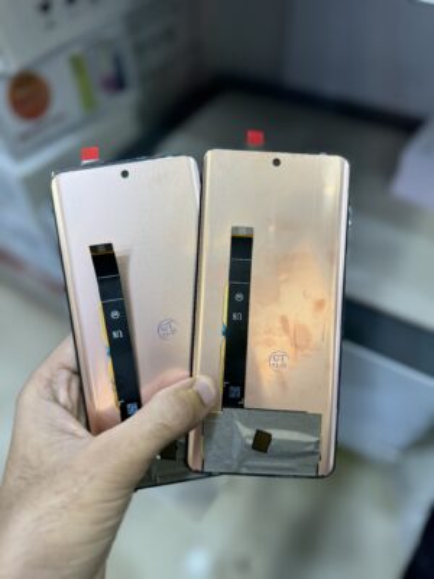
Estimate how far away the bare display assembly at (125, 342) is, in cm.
19.9
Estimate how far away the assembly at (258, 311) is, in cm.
19.8
